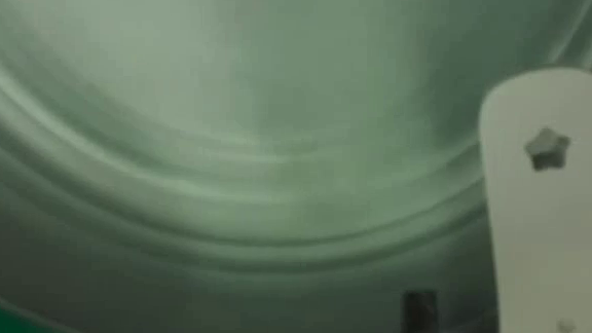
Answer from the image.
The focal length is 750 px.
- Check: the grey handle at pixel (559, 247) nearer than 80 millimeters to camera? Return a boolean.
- false
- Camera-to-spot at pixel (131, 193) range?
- That's 222 millimeters.
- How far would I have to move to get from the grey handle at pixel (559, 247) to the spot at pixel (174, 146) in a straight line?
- About 120 millimeters.
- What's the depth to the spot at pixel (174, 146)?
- The camera is 220 millimeters from the spot at pixel (174, 146).
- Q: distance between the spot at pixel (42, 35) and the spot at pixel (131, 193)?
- Somewhere around 47 millimeters.
